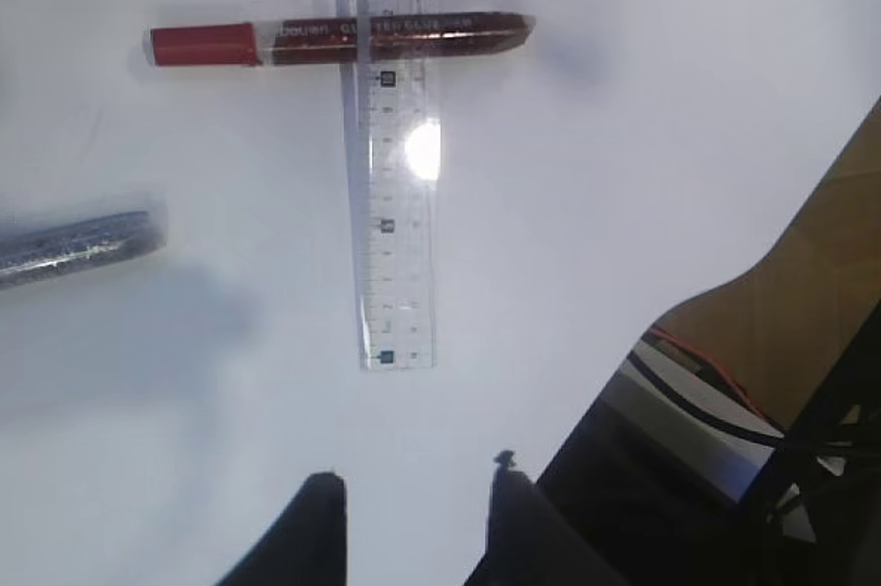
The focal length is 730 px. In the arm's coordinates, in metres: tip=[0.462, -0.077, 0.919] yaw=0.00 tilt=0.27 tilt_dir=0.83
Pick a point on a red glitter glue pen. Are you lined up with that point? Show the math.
Red glitter glue pen: at (326, 40)
Spot straight below the gripper: (336, 347)
Offset right in the picture ≈ -0.004 m
Offset up in the picture ≈ 0.106 m
Picture right, in the arm's axes = (cos(yaw), sin(yaw)) = (cos(0.00), sin(0.00)) = (1.000, 0.000)
Picture up, in the arm's axes = (-sin(yaw), cos(yaw)) = (0.000, 1.000)
Move = offset right * picture right + offset up * picture up = -0.004 * (1.000, 0.000) + 0.106 * (0.000, 1.000) = (-0.004, 0.106) m
Goal = tip + move = (0.462, -0.077) + (-0.004, 0.106) = (0.458, 0.029) m
Distance to move = sqrt((-0.004)^2 + 0.106^2) = 0.106 m
Lined up (within 0.02 m)? 0.106 >= 0.02, so no
